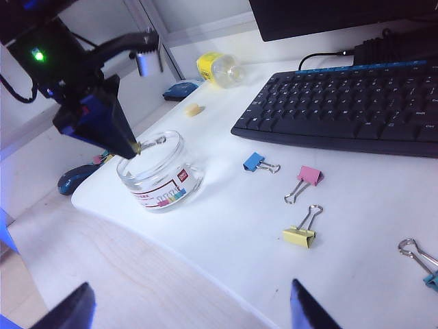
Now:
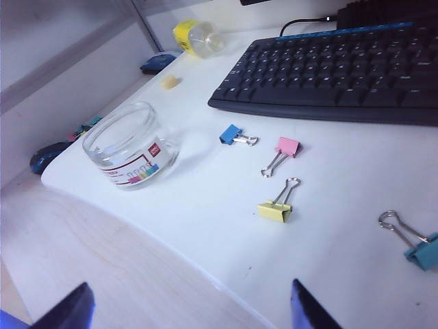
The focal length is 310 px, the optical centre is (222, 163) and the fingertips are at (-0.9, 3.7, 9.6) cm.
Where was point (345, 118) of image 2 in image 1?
[364, 150]
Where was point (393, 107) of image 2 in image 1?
[410, 141]
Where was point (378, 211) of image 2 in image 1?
[398, 239]
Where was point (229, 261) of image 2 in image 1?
[256, 283]
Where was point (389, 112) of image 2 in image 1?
[406, 145]
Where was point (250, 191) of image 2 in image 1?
[274, 216]
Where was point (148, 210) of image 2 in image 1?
[176, 232]
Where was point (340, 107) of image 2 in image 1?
[359, 139]
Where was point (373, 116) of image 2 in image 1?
[390, 148]
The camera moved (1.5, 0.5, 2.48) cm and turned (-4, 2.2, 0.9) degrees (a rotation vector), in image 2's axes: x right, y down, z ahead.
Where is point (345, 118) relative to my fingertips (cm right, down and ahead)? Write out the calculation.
Same point in image 1: (364, 150)
Lens distortion: small
Without the rotation = (364, 150) rotated by (4, -2.2, -0.9) degrees = (350, 126)
Disparity in y = 126 − 118 = 8 px, too small to triangulate
Depth by eye ≈ 31.2 cm
Right of the camera ≈ 12.3 cm
Down from the camera ≈ -4.4 cm
Offset = (right, down, depth) − fingertips = (12.3, -4.4, 31.2) − (-0.9, 3.7, 9.6) = (13.2, -8.1, 21.6) cm
Is that point where the fingertips would close? no
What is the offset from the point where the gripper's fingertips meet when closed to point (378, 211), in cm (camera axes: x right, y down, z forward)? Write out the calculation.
Same point in image 1: (398, 239)
Lens distortion: small
Without the rotation = (398, 239) rotated by (4, -2.2, -0.9) degrees = (381, 213)
Disparity in x = 381 − 378 = 3 px, too small to triangulate
Depth by eye ≈ 23.3 cm
Right of the camera = (x − centre x) × depth / focal length = (378 − 222) × 23.3 / 310 = 11.7 cm
Down from the camera = (y − centre y) × depth / focal length = (211 − 163) × 23.3 / 310 = 3.6 cm
Offset = (right, down, depth) − fingertips = (11.7, 3.6, 23.3) − (-0.9, 3.7, 9.6) = (12.6, -0.1, 13.7) cm
Is that point where the fingertips would close? no
